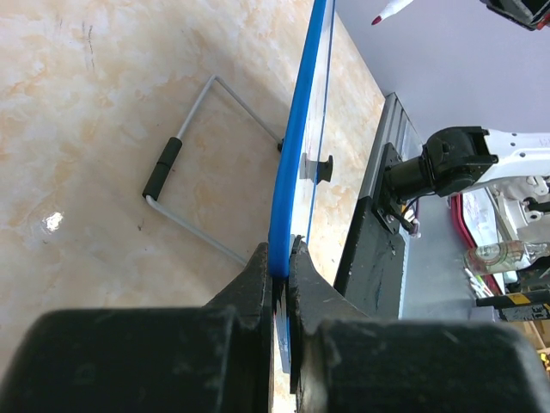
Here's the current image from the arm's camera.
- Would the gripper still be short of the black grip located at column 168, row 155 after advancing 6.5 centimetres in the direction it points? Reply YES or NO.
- YES
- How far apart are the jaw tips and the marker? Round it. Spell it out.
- eighteen centimetres
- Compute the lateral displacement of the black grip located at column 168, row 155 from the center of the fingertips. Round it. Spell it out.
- left: eight centimetres
